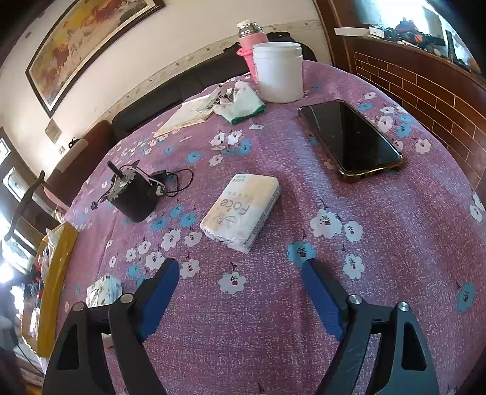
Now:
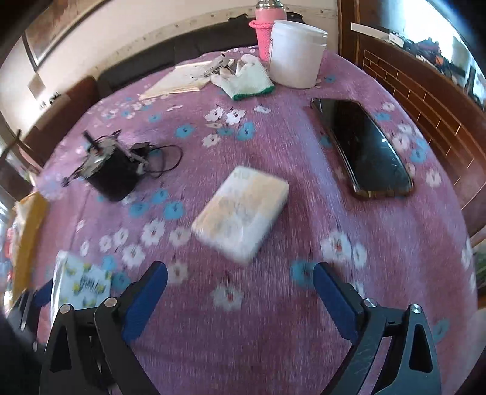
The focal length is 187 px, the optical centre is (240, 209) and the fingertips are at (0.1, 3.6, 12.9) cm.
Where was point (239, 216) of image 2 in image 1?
[236, 211]
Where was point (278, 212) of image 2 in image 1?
[271, 204]
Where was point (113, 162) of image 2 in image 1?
[134, 186]
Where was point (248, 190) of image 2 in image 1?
[243, 190]
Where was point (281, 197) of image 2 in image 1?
[271, 191]
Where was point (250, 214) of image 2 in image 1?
[245, 208]
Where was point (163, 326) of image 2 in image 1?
[177, 317]
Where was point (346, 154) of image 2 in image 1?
[331, 147]
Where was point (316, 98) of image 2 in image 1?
[303, 106]
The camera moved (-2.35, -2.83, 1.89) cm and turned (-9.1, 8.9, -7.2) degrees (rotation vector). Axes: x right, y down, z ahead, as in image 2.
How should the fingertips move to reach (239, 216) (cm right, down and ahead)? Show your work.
Match in image 1: (236, 211)
Lens distortion: small
With the camera's turn undone = (236, 211) rotated by (9.1, -8.9, 7.2) degrees = (208, 179)
Parallax in y = 179 - 216 = -37 px
Pixels from centre = 179 - 209 = -30 px
Depth = (focal length * move down - pixels from centre * move ahead) / parallax = (187 * (-2.83) - (-30) * 1.89) / (-37) = (-529.21 - (-56.7)) / (-37) = -472.51 / (-37) = 12.8 cm
Right of the camera = (x - centre x) * depth / focal length = (239 - 240) * 12.8 / 187 = -0.1 cm
Down from the camera = (y - centre y) * depth / focal length = (216 - 209) * 12.8 / 187 = 0.5 cm
From the fingertips = (right, down, depth) - fingertips = (-0.1, 0.5, 12.8) - (0.1, 3.6, 12.9) = (-0.2, -3.1, -0.1) cm
Would the fingertips close on that exact spot? no
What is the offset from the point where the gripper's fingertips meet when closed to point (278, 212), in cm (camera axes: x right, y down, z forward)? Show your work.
Match in image 1: (271, 204)
Lens distortion: small
With the camera's turn undone = (271, 204) rotated by (9.1, -8.9, 7.2) degrees = (244, 176)
Parallax in y = 176 - 212 = -36 px
Pixels from centre = 176 - 209 = -33 px
Depth = (focal length * move down - pixels from centre * move ahead) / parallax = (187 * (-2.83) - (-33) * 1.89) / (-36) = (-529.21 - (-62.37)) / (-36) = -466.84 / (-36) = 13.0 cm
Right of the camera = (x - centre x) * depth / focal length = (278 - 240) * 13.0 / 187 = 2.6 cm
Down from the camera = (y - centre y) * depth / focal length = (212 - 209) * 13.0 / 187 = 0.2 cm
From the fingertips = (right, down, depth) - fingertips = (2.6, 0.2, 13.0) - (0.1, 3.6, 12.9) = (2.5, -3.4, 0.1) cm
Would the fingertips close on that exact spot? no
